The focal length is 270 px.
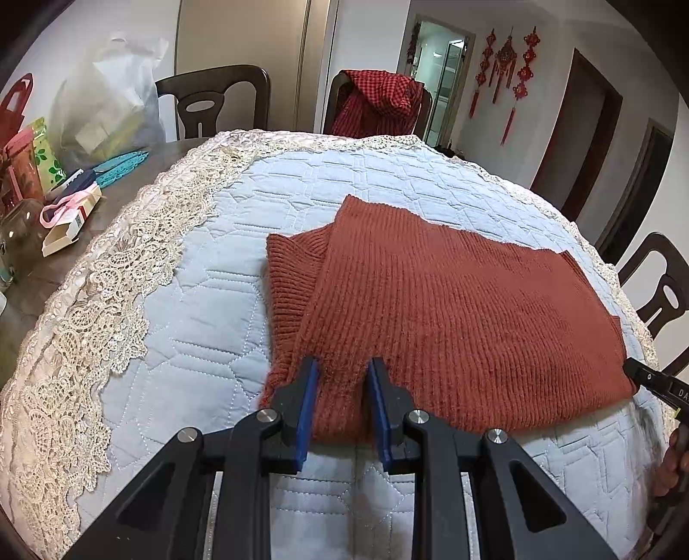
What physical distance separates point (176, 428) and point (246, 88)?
778mm

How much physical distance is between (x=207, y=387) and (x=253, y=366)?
0.027 metres

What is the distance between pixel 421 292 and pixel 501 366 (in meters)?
0.066

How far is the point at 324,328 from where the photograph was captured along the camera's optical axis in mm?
131

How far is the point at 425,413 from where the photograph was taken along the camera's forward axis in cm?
7.9

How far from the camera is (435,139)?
307.2 centimetres

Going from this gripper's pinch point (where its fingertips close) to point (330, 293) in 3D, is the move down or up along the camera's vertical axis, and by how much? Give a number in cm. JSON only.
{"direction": "up", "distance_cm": 3.7}

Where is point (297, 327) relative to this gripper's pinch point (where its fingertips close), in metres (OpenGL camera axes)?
(-0.022, 0.019, -0.006)

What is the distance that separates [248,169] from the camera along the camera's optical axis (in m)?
0.297

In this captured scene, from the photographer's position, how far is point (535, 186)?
1.883 m

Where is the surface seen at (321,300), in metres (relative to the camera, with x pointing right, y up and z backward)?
(-0.010, -0.002, -0.141)

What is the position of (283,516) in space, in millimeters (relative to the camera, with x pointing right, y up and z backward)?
(-24, -94, -82)

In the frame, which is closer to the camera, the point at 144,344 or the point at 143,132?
the point at 144,344

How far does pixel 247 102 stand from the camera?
550 mm

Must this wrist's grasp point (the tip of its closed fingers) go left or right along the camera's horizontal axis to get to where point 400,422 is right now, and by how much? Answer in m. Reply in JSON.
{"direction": "right", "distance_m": 0.019}

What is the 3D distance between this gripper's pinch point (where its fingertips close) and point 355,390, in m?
0.019

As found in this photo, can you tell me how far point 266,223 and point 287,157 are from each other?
0.584ft

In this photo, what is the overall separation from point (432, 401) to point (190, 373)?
0.123 meters

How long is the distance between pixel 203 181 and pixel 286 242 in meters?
0.193

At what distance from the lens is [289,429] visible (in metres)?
0.072

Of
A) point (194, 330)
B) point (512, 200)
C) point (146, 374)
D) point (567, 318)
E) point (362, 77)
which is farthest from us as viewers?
point (362, 77)

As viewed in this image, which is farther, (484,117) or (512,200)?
(484,117)

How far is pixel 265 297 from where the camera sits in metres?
0.163

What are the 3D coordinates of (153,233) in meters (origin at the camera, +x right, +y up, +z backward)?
(-0.176, 0.059, -0.200)

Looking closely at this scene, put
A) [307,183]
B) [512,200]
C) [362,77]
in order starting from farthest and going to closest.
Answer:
[362,77] > [512,200] > [307,183]

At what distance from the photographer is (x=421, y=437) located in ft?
0.229

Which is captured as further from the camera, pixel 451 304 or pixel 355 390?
pixel 451 304
